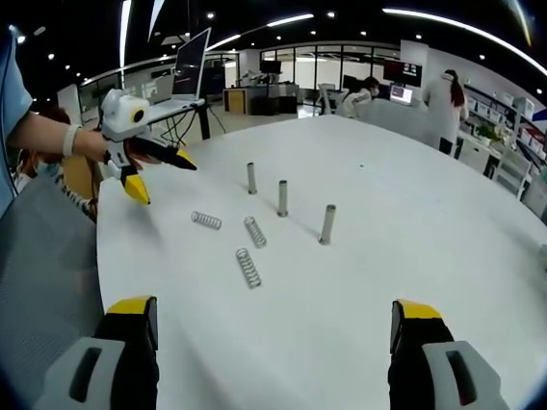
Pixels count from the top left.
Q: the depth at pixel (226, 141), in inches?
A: Estimated at 25 inches.
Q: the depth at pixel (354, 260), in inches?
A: Estimated at 9 inches.
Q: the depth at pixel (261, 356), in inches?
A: Estimated at 6 inches.
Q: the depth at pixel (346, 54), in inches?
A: Estimated at 168 inches.
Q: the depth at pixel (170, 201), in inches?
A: Estimated at 14 inches.
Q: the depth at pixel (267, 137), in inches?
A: Estimated at 26 inches.
